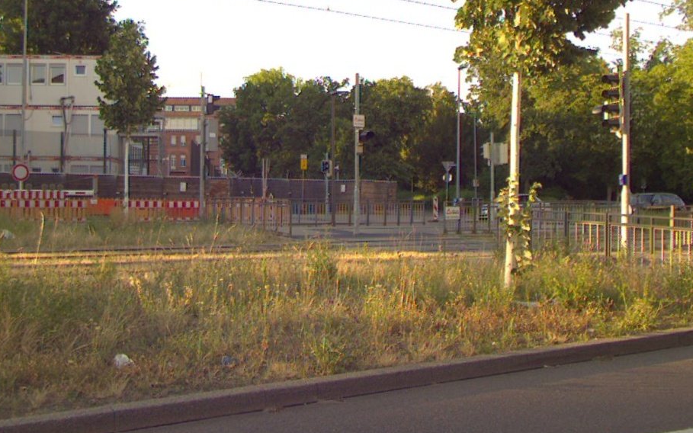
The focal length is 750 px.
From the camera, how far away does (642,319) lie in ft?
25.1

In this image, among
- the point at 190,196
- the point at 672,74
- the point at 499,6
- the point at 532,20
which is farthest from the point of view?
the point at 672,74

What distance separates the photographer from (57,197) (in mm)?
30066

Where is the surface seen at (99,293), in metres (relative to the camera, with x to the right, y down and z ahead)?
(-2.51, 0.75, 7.39)

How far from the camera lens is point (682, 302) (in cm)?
888

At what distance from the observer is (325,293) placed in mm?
8073

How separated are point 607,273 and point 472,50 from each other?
317 centimetres

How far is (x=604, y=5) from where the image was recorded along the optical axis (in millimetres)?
9685

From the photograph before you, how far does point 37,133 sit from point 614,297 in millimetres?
38403

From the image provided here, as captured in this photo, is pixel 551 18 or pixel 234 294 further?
pixel 551 18

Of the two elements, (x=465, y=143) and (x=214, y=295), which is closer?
(x=214, y=295)

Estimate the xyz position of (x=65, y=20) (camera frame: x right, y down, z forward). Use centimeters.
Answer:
(-1927, -1288, 4889)

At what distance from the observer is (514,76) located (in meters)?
9.26

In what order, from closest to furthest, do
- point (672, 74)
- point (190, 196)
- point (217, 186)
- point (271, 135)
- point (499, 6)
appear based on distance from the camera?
point (499, 6)
point (190, 196)
point (217, 186)
point (672, 74)
point (271, 135)

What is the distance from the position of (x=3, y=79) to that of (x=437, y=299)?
128 feet

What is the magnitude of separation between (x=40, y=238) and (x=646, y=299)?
1241 cm

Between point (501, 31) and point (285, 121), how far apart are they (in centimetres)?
5898

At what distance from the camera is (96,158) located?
4146cm

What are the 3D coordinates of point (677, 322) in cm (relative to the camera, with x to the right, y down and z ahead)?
(304, 94, 752)

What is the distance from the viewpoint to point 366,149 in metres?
52.0

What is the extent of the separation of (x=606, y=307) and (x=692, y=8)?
74096 millimetres

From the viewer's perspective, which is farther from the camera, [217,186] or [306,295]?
[217,186]

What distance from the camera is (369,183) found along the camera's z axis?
166 feet
